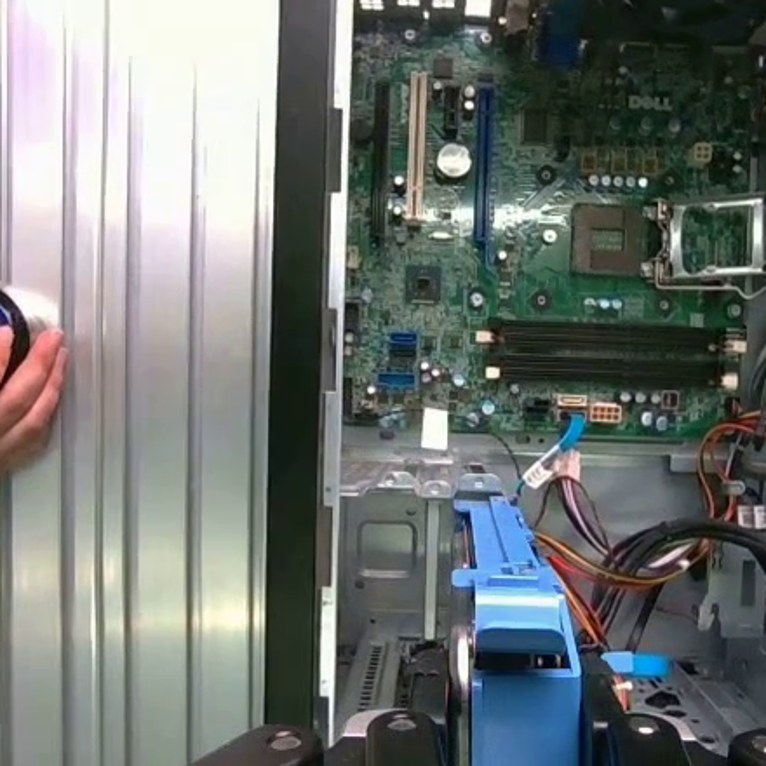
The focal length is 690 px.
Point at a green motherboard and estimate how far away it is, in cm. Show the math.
Pixel: (507, 173)
Edge pixels: (535, 431), (554, 68)
Apparent span = √((554 − 535)² + (431 − 68)²) = 363 px
Actual span ≈ 21.7 cm
Depth = focal length × actual span / apparent span = 690 × 21.7 / 363 = 41.2 cm
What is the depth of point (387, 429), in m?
0.414
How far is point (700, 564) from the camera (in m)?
0.431
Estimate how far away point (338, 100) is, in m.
0.260
